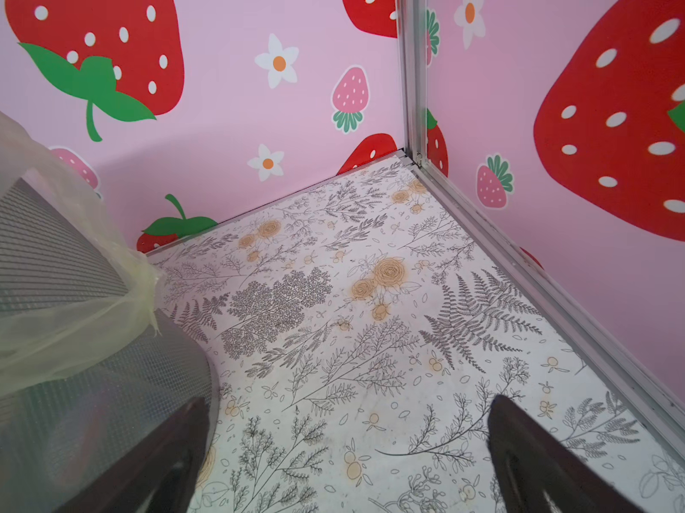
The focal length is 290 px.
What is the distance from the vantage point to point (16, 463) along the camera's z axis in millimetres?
155

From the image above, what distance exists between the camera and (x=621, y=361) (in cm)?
27.6

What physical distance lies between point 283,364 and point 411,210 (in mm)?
273

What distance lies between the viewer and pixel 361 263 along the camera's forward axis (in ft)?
1.304

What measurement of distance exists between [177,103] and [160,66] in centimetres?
4.4

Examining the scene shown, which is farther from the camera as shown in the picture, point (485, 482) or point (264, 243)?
point (264, 243)

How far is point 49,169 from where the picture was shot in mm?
172

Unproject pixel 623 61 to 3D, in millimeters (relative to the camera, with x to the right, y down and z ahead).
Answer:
(210, -136, 208)

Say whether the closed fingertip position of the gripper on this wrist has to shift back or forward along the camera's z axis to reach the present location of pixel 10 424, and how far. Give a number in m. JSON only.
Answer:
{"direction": "forward", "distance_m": 0.052}

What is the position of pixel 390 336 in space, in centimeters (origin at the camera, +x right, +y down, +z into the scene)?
(5.5, 8.4, 32.5)

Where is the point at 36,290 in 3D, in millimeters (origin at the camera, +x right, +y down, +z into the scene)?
(-153, 16, 148)

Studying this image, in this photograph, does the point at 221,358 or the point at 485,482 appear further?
the point at 221,358

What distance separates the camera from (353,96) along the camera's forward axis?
487 millimetres

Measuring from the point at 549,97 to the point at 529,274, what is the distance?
0.185 m

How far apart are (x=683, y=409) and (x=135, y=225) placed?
29.65 inches

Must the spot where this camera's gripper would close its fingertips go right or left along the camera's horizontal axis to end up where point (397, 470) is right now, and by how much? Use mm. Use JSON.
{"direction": "right", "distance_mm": 45}

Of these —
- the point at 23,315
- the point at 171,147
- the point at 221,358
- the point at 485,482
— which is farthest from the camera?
the point at 171,147

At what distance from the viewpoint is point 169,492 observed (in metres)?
0.082

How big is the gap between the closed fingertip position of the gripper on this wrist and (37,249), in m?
0.181

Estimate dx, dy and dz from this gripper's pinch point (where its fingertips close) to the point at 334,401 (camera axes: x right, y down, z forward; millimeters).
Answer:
(-10, 89, 201)

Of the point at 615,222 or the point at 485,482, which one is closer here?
the point at 485,482

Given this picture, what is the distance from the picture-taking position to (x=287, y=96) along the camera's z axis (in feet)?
1.496

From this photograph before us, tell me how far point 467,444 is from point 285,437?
0.557 ft

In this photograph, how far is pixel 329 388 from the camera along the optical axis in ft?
1.003

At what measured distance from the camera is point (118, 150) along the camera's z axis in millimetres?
436

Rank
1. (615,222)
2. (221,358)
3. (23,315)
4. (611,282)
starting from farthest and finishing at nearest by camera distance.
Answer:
(221,358), (611,282), (615,222), (23,315)

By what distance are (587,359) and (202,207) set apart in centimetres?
58.0
